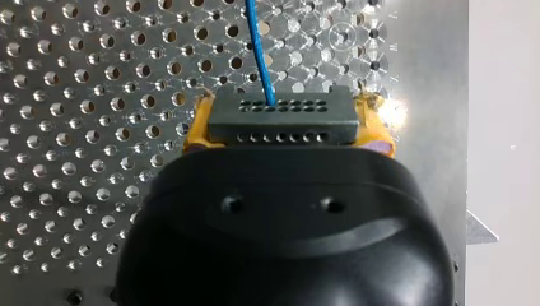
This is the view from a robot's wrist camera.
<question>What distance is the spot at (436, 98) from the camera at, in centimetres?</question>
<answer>25.5</answer>
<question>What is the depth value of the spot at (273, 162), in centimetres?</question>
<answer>9.0</answer>
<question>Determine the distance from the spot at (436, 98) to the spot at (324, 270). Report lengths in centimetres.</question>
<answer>22.2</answer>
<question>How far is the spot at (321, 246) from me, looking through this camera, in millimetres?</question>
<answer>69</answer>
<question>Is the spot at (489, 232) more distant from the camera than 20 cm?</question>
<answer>yes</answer>
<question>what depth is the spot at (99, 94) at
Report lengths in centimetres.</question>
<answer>25.2</answer>
